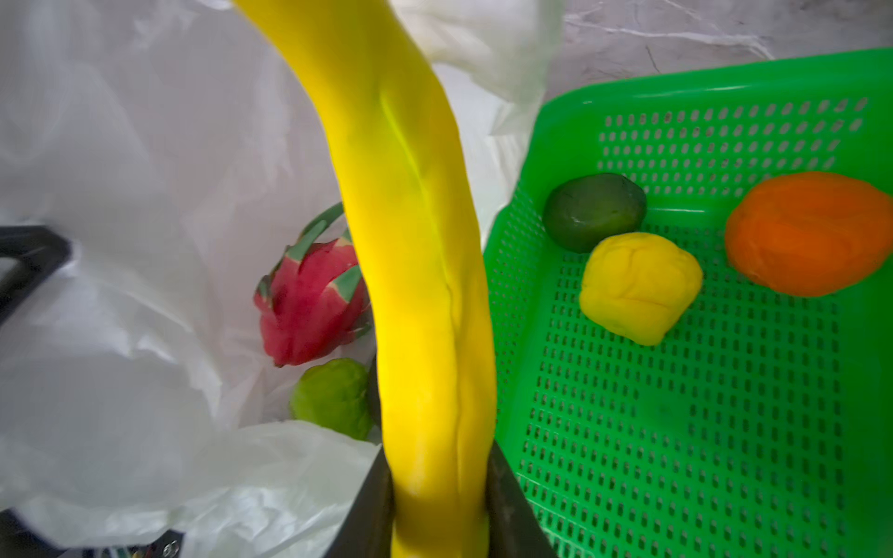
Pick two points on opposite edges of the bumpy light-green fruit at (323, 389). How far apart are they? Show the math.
Real span ~ 6.3 cm
Opposite edges: (298, 381), (369, 404)
Apparent span = sqrt((369 - 298)**2 + (404 - 381)**2) = 75 px
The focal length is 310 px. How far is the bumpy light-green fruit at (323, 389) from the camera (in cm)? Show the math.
Depth = focal length * real span / apparent span = 310 * 6.3 / 75 = 26.0 cm
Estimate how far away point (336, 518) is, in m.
0.16
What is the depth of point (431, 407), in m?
0.07
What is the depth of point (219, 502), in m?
0.14
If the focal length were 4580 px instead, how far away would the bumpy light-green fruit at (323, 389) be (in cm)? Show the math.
Depth = focal length * real span / apparent span = 4580 * 6.3 / 75 = 384.7 cm
